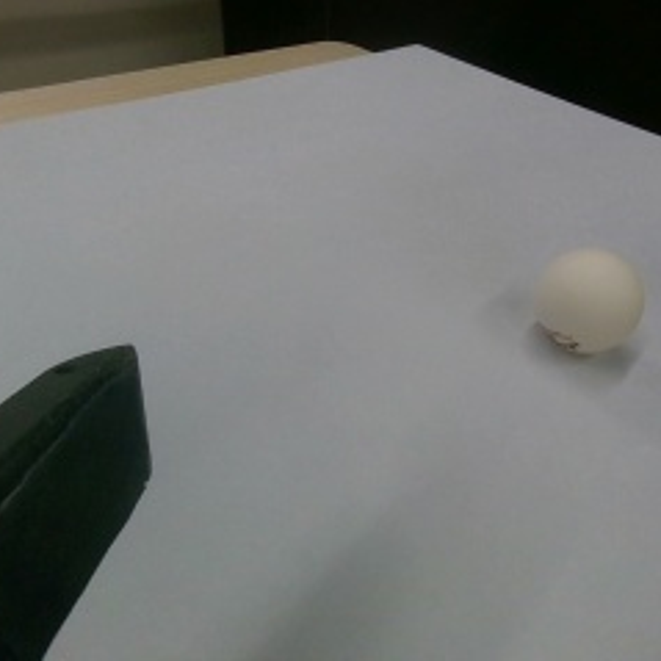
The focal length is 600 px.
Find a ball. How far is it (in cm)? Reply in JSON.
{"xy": [590, 297], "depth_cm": 21.2}
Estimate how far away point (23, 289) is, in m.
0.227
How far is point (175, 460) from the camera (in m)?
0.178
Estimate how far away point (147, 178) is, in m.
0.302
